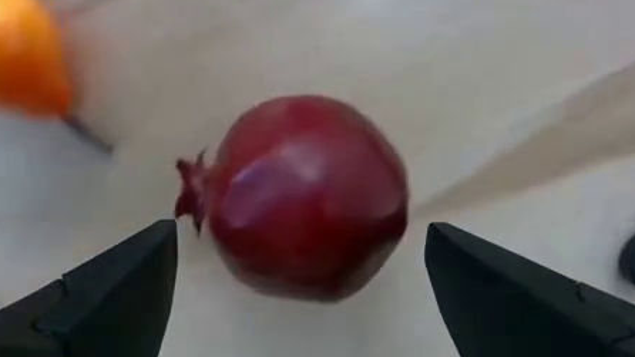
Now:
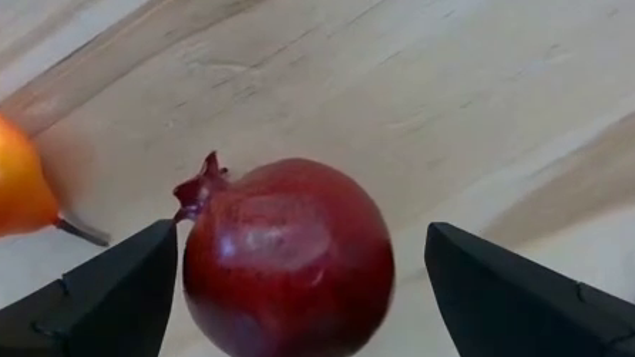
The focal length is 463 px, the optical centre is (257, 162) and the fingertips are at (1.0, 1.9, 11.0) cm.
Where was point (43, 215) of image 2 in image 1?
[53, 98]
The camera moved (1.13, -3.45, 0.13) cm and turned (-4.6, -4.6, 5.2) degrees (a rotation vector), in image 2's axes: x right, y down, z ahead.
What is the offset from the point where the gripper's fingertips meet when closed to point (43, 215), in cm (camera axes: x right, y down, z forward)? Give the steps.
Match in image 1: (53, 98)
Lens distortion: small
Without the rotation = (53, 98) rotated by (4.6, 4.6, -5.2) degrees = (87, 79)
Parallax in y = 79 - 215 = -136 px
Pixels from centre = 79 - 162 = -83 px
Depth = (focal length * move down - pixels from centre * move ahead) / parallax = (463 * (-3.45) - (-83) * 0.13) / (-136) = (-1597.35 - (-10.79)) / (-136) = -1586.56 / (-136) = 11.7 cm
Right of the camera = (x - centre x) * depth / focal length = (43 - 257) * 11.7 / 463 = -5.4 cm
Down from the camera = (y - centre y) * depth / focal length = (215 - 162) * 11.7 / 463 = 1.3 cm
Offset = (right, down, depth) - fingertips = (-5.4, 1.3, 11.7) - (1.0, 1.9, 11.0) = (-6.4, -0.6, 0.7) cm
If I closed now, would that point be between the fingertips? no
